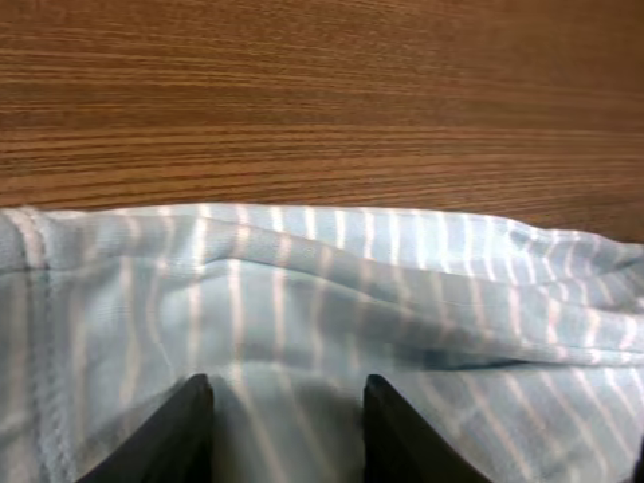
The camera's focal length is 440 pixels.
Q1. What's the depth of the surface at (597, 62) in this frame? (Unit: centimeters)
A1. 24.2 centimeters.

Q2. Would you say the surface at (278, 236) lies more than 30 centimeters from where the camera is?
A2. No.

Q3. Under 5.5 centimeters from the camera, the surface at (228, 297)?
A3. No.

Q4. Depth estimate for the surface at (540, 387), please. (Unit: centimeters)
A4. 14.1 centimeters.

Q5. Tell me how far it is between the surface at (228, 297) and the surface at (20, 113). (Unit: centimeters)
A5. 7.1 centimeters.

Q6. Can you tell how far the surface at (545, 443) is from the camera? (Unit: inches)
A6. 5.3 inches.

